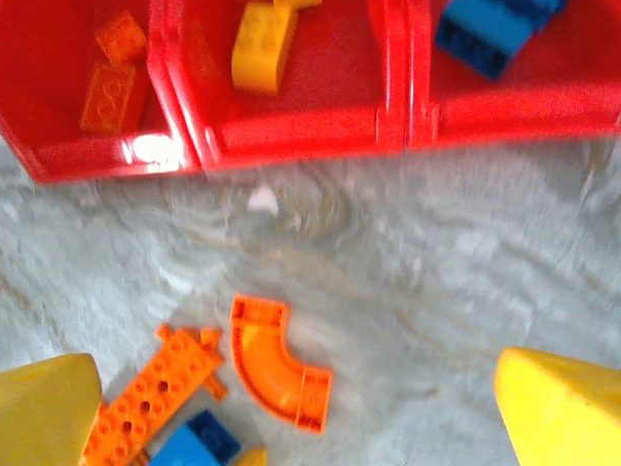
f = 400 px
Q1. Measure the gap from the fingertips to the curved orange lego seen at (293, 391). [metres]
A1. 0.145 metres.

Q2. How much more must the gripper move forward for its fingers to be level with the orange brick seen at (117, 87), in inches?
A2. 8.7 inches.

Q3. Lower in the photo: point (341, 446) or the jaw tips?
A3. Point (341, 446).

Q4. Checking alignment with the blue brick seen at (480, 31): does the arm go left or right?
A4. Right.

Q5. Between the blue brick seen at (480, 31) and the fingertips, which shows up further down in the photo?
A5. The fingertips.

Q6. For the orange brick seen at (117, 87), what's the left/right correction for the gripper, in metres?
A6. Left by 0.123 metres.

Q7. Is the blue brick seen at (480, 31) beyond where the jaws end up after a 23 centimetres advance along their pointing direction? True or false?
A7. False.

